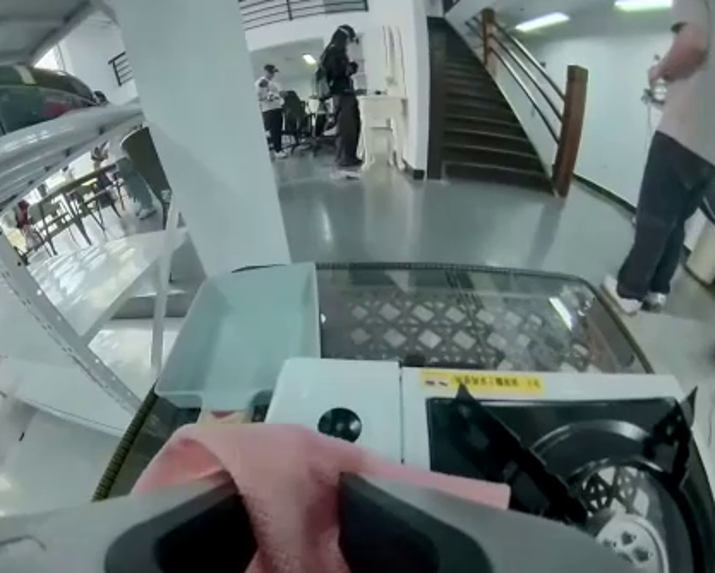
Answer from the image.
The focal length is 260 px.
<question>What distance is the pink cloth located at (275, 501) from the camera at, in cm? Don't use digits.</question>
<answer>seven centimetres</answer>
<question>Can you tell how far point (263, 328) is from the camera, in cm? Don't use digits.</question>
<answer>thirty-one centimetres</answer>
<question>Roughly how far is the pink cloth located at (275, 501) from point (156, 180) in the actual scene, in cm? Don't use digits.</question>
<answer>one hundred twenty-two centimetres</answer>
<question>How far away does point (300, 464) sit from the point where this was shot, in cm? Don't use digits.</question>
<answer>eight centimetres</answer>
